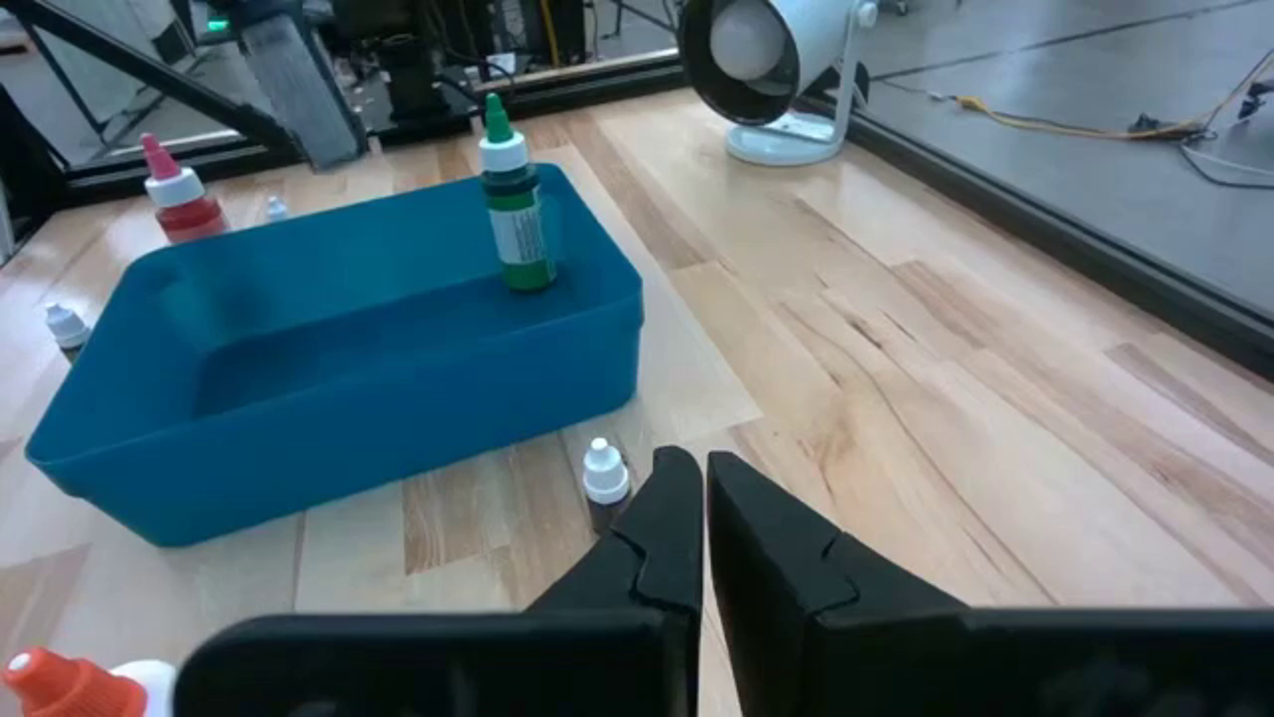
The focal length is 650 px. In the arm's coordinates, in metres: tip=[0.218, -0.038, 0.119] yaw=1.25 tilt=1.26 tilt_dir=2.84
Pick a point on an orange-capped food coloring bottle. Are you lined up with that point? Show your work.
Orange-capped food coloring bottle: at (82, 684)
Going straight down, the gripper lands: below the picture
Gap right in the picture ≈ -0.115 m
Gap up in the picture ≈ -0.018 m (as if seen from straight overhead; perspective puts the point's pixel above the landing spot)
Picture right, in the arm's axes = (cos(yaw), sin(yaw)) = (cos(1.25), sin(1.25)) = (0.315, 0.949)
Picture up, in the arm's axes = (-sin(yaw), cos(yaw)) = (-0.949, 0.315)
Move = gap right · picture right + gap up · picture up = -0.115 · (0.315, 0.949) + (-0.018) · (-0.949, 0.315) = (-0.019, -0.115) m
Target = tip + move = (0.218, -0.038) + (-0.019, -0.115) = (0.199, -0.153) m
Length of the move = √((-0.019)² + (-0.115)²) = 0.117 m
Lined up (within 0.02 m)? 0.117 ≥ 0.02, so no
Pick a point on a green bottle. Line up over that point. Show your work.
Green bottle: at (510, 180)
Going straight down, the gripper lands: below the picture
Gap right in the picture ≈ -0.090 m
Gap up in the picture ≈ 0.287 m
Picture right, in the arm's axes = (cos(yaw), sin(yaw)) = (cos(1.25), sin(1.25)) = (0.315, 0.949)
Picture up, in the arm's axes = (-sin(yaw), cos(yaw)) = (-0.949, 0.315)
Move = gap right · picture right + gap up · picture up = -0.090 · (0.315, 0.949) + 0.287 · (-0.949, 0.315) = (-0.301, 0.005) m
Target = tip + move = (0.218, -0.038) + (-0.301, 0.005) = (-0.083, -0.033) m
Length of the move = √((-0.301)² + 0.005²) = 0.301 m
Lined up before moving (within 0.02 m)? 0.301 ≥ 0.02, so no
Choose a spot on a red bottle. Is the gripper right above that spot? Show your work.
Red bottle: at (192, 220)
Going straight down, the gripper lands: below the picture
Gap right in the picture ≈ -0.290 m
Gap up in the picture ≈ 0.287 m
Picture right, in the arm's axes = (cos(yaw), sin(yaw)) = (cos(1.25), sin(1.25)) = (0.315, 0.949)
Picture up, in the arm's axes = (-sin(yaw), cos(yaw)) = (-0.949, 0.315)
Move = gap right · picture right + gap up · picture up = -0.290 · (0.315, 0.949) + 0.287 · (-0.949, 0.315) = (-0.364, -0.185) m
Target = tip + move = (0.218, -0.038) + (-0.364, -0.185) = (-0.146, -0.223) m
Length of the move = √((-0.364)² + (-0.185)²) = 0.408 m
Lined up (within 0.02 m)? 0.408 ≥ 0.02, so no
